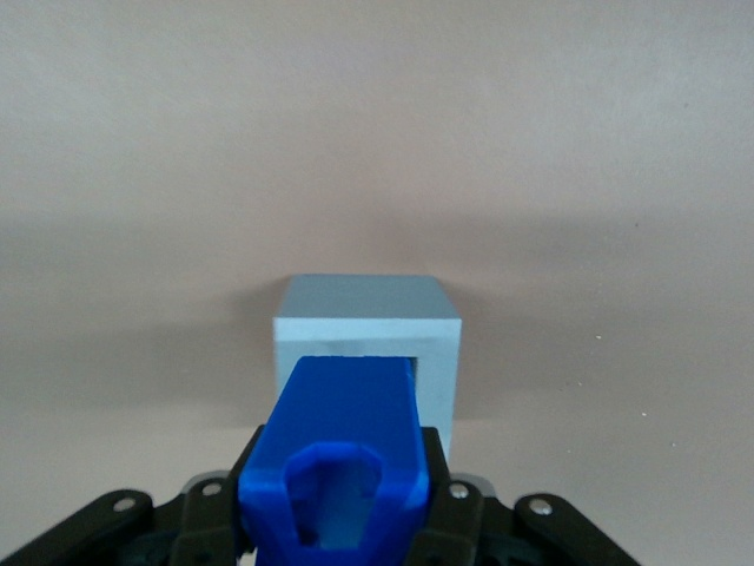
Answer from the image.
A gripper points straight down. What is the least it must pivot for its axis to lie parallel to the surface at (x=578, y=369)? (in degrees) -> 90
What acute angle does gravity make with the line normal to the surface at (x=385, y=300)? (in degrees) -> 90
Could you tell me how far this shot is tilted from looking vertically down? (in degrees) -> 16
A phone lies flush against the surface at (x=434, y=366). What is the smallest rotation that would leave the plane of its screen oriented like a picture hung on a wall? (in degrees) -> 88
